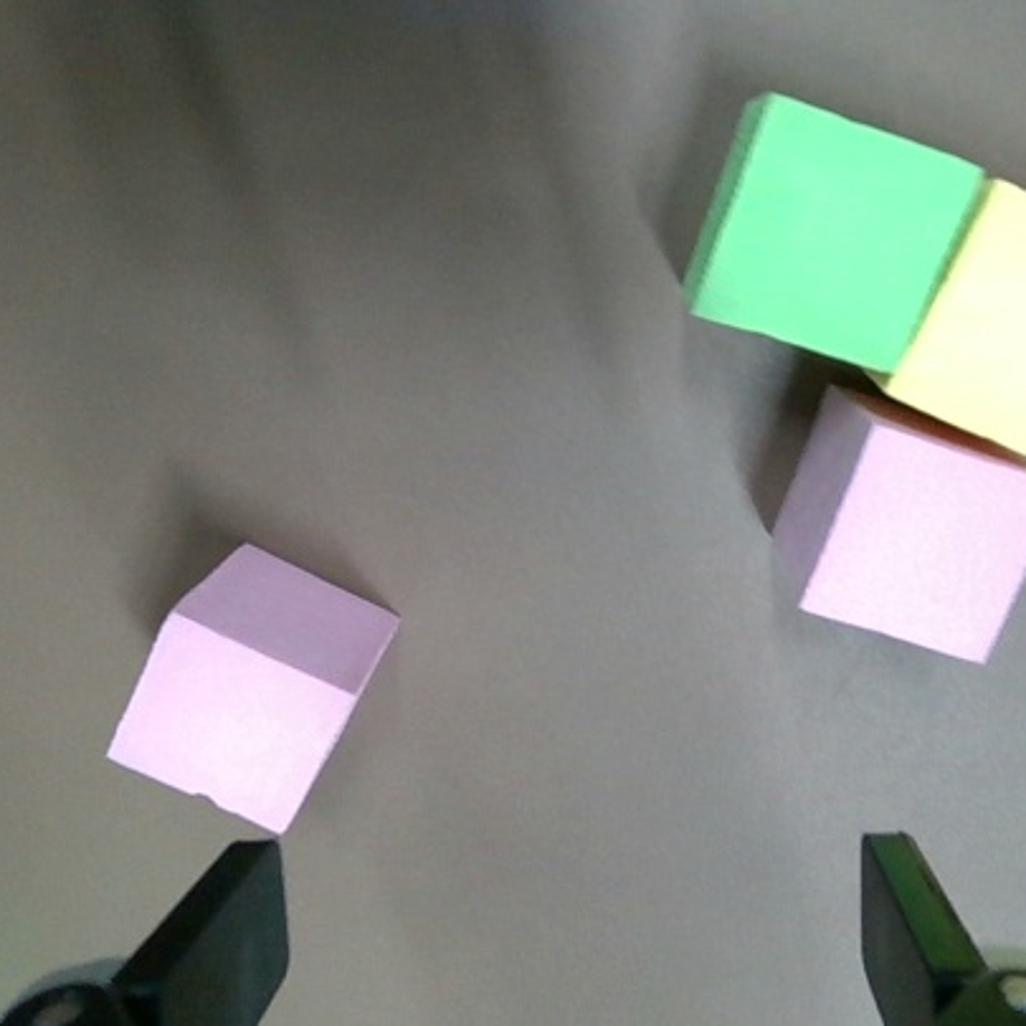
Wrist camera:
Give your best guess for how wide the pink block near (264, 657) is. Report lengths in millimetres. Around 62 mm, I'd say.
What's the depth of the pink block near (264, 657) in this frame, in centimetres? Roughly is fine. Its depth is about 30 cm.
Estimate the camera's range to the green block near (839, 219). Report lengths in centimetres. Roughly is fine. Depth: 26 cm.
